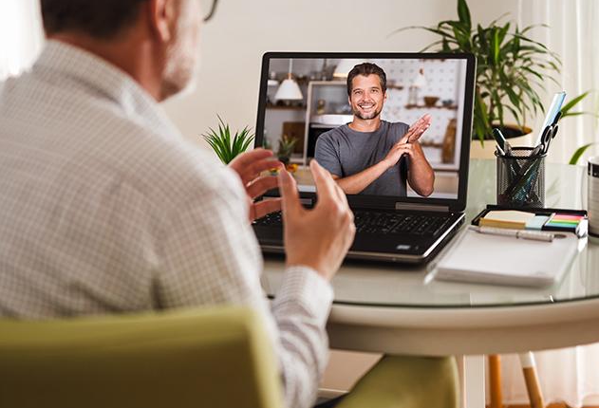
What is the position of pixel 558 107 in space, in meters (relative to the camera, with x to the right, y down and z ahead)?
(0.46, -0.17, 1.62)

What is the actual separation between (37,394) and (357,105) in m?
0.98

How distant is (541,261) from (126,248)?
2.16 feet

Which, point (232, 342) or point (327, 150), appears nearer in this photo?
point (232, 342)

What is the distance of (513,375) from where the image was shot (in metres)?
2.87

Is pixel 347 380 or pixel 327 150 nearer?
pixel 327 150

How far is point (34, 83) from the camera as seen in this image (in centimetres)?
100

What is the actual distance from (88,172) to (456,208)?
867 millimetres

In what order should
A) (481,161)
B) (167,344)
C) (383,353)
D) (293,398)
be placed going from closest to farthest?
(167,344) → (293,398) → (383,353) → (481,161)

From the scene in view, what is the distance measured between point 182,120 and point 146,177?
2.15 meters

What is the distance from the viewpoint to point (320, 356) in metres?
1.07

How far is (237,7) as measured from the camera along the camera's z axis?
293 centimetres

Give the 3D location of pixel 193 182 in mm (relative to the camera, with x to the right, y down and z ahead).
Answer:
(-106, -21, 897)

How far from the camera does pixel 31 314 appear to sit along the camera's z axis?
3.01 ft

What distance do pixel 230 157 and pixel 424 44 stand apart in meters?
0.99

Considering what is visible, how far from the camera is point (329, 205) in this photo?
1.21m

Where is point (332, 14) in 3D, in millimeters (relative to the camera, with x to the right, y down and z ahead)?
(106, -606, 2892)

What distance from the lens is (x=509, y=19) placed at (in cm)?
279

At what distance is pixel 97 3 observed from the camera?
3.34 ft

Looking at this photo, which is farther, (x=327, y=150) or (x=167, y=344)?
(x=327, y=150)

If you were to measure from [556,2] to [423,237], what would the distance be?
1.50 metres

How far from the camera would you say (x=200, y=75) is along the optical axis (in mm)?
2996

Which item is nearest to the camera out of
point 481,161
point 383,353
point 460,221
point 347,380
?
point 383,353
